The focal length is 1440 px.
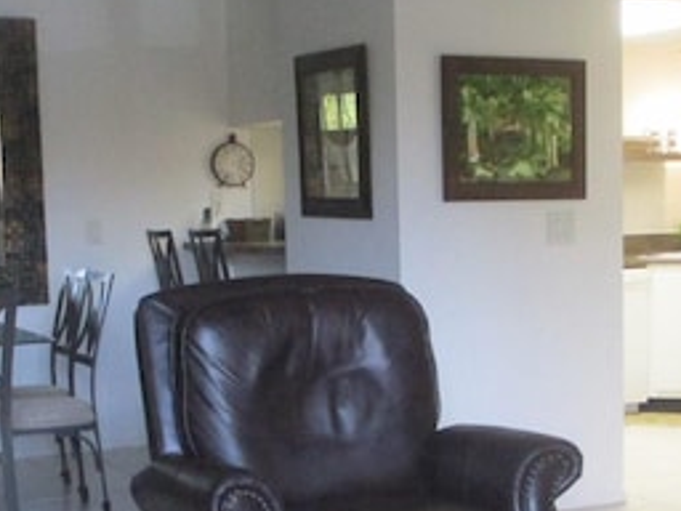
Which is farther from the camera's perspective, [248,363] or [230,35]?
[230,35]

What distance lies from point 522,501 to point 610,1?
9.76 feet

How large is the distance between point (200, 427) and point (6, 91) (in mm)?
4232

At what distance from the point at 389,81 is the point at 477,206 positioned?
0.60 m

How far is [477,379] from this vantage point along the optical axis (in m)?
5.75

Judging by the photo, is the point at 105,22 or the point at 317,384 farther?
the point at 105,22

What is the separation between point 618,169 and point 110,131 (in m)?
3.02

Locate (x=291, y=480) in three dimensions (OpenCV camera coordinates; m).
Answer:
(-0.13, 0.60, 3.81)

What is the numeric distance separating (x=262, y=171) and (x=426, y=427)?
14.4ft

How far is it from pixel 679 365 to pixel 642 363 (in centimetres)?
22

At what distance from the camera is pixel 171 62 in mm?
7964

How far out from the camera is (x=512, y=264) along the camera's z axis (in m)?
5.79

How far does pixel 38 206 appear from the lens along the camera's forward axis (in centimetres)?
765

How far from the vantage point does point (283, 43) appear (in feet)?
21.5

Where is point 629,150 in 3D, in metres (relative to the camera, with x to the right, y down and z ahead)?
(1.81, -0.65, 9.05)

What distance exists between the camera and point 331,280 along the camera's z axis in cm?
409

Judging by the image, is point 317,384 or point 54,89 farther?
point 54,89

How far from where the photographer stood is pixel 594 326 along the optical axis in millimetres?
5962

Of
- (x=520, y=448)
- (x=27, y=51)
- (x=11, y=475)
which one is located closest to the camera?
(x=520, y=448)

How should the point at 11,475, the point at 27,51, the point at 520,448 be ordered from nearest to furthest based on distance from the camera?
1. the point at 520,448
2. the point at 11,475
3. the point at 27,51

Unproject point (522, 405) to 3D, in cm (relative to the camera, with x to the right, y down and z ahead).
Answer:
(74, 61, 583)

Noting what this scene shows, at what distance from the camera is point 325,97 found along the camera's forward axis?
20.2 feet

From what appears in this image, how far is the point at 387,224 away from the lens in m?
5.69
